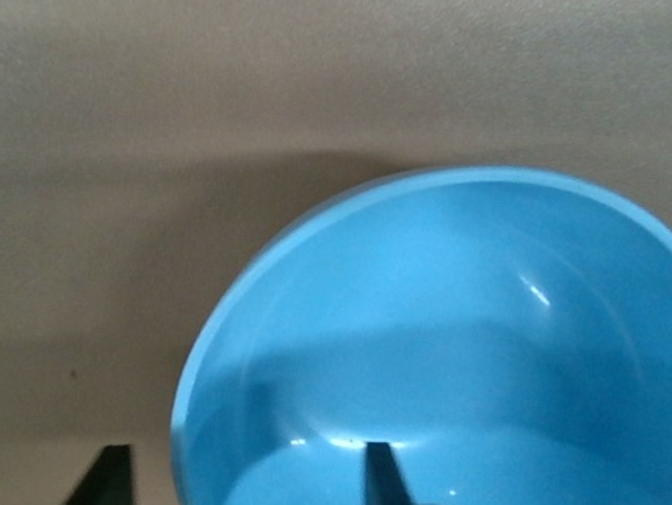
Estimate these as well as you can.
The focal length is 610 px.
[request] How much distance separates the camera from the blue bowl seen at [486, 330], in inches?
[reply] Depth: 7.6 in.
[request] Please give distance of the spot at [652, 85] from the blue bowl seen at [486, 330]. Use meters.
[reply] About 0.086 m.
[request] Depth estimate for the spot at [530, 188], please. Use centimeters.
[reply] It's 14.9 cm away.
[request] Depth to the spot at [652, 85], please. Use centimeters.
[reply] It's about 18.2 cm away.
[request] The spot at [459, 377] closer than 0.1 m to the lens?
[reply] nope
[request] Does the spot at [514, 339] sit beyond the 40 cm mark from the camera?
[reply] nope
